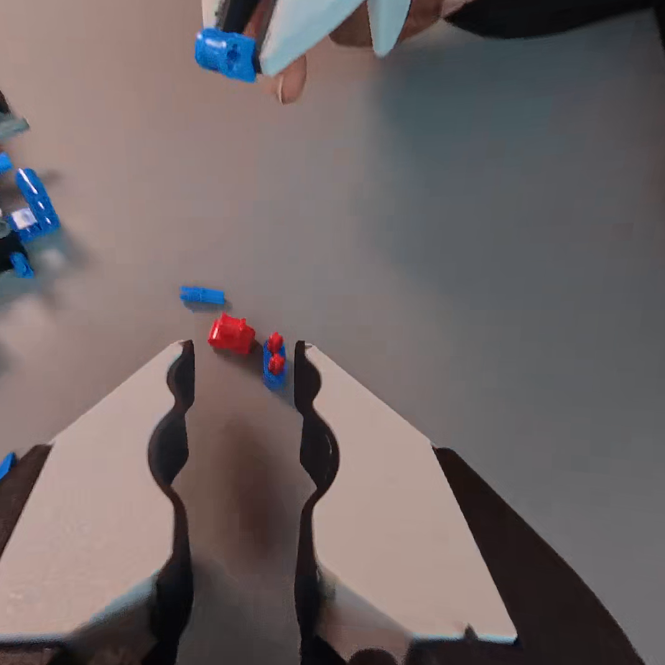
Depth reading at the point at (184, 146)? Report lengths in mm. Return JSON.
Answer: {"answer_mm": 213}
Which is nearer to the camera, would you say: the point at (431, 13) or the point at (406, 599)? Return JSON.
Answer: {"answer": "point at (406, 599)"}
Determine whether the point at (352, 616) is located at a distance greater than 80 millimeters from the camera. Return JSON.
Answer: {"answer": false}
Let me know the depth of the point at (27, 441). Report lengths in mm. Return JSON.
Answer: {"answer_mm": 144}
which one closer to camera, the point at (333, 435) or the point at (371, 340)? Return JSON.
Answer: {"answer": "point at (333, 435)"}
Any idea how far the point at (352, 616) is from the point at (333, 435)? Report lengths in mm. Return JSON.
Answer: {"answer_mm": 37}
